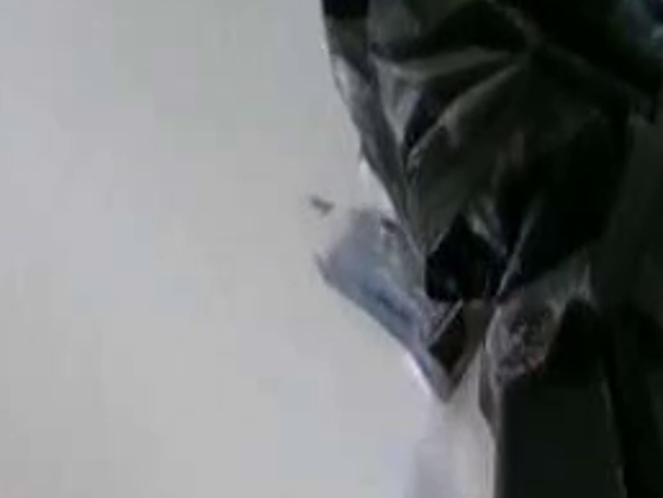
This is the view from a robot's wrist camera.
In this picture, how far from the camera is the spot at pixel <6, 404>, in inches?
Answer: 13.4 inches
What depth does the camera see the spot at pixel <127, 365> at, in inches?
Answer: 11.2 inches
depth from camera for the spot at pixel <173, 255>
(Unit: inches)
Answer: 9.8 inches
